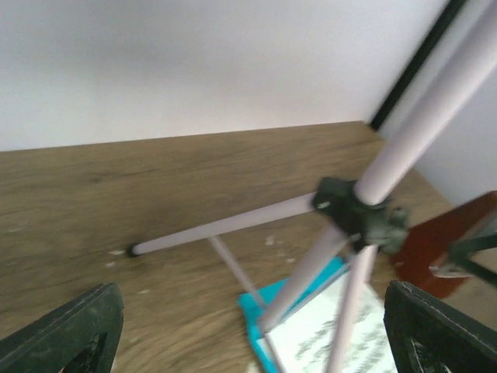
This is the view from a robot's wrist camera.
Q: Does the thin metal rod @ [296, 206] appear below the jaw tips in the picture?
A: No.
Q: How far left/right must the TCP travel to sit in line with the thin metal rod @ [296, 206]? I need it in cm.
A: 3.3 centimeters right.
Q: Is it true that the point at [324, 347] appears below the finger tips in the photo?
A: Yes.
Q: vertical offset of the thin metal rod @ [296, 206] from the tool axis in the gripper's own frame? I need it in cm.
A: 3.8 centimeters down.
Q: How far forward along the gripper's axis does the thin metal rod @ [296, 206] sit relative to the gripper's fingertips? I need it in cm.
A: 13.4 centimeters.
